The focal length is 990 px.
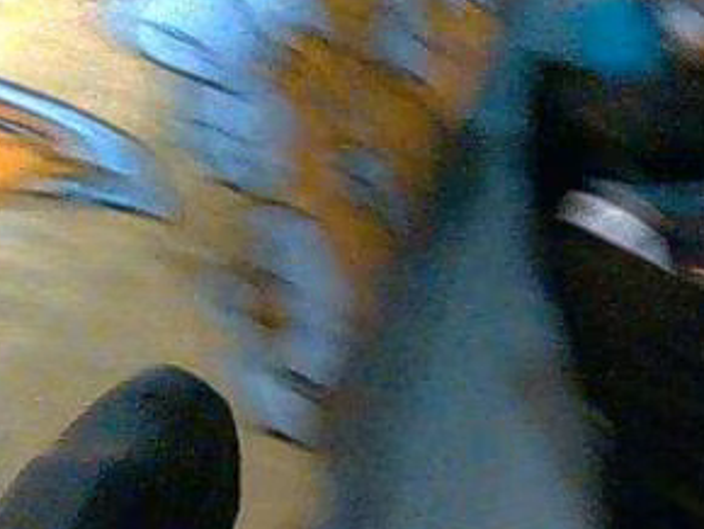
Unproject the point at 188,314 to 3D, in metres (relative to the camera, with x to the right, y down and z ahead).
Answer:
(-0.085, 0.027, 0.531)

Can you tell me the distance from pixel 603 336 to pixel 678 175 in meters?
0.262

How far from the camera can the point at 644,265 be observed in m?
0.790

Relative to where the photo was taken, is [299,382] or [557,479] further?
[557,479]

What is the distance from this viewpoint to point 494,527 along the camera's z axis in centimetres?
93.9

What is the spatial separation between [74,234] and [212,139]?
15.8 centimetres

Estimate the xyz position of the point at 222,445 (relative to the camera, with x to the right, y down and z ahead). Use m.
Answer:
(-0.013, 0.019, 0.102)

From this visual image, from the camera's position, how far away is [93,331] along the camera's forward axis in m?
0.474

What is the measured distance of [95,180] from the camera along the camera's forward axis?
525 millimetres

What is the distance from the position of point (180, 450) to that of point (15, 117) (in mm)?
477

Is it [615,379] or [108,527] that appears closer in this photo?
[108,527]

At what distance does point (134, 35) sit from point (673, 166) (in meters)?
0.601

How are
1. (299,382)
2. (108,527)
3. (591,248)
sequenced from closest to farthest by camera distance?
(108,527) → (299,382) → (591,248)

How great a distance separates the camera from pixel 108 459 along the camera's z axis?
0.082 metres

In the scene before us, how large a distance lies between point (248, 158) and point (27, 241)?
215 mm

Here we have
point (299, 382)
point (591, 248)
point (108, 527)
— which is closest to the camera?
point (108, 527)

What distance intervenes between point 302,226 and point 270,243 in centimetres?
4.9

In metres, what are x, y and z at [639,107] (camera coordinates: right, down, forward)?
(0.317, -0.172, 1.067)

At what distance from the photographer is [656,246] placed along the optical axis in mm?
843

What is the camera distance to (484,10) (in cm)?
126.8

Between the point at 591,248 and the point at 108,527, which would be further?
the point at 591,248

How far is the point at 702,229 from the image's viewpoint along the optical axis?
2.780ft

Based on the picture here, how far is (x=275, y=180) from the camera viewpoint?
0.690 m
